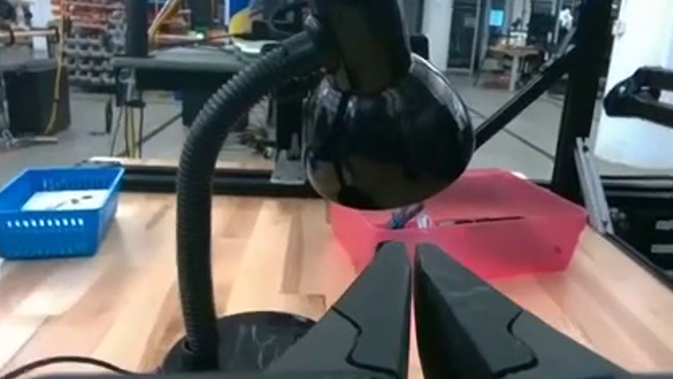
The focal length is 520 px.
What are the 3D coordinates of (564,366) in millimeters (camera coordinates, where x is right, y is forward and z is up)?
(26, 58, -20)

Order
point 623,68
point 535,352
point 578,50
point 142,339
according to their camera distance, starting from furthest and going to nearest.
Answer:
point 623,68 → point 578,50 → point 142,339 → point 535,352

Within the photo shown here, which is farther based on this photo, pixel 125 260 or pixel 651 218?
pixel 651 218

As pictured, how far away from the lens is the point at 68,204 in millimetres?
656

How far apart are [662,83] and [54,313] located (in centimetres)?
83.2

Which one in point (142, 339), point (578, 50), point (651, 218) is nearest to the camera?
point (142, 339)

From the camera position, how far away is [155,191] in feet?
2.537

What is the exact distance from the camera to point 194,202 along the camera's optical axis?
0.326 m

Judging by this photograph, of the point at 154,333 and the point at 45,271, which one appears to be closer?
the point at 154,333

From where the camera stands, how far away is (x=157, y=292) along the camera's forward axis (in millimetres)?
523

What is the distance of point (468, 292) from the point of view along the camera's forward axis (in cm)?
7.9

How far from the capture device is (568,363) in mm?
59

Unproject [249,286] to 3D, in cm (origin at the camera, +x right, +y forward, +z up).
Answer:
(-8.6, 52.7, -9.6)

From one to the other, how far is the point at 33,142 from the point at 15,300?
281.3cm

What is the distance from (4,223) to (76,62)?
11.928 feet

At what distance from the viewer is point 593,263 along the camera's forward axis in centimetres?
59.3

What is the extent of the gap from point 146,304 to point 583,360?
1.636 feet

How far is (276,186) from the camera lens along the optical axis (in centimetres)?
77.1

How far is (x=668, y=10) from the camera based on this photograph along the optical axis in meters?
3.503

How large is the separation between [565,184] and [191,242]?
24.38 inches

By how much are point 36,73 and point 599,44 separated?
11.885 feet

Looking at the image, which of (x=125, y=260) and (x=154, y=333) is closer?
(x=154, y=333)

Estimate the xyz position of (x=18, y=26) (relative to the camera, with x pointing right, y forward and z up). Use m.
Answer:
(-2.214, 3.705, 1.140)
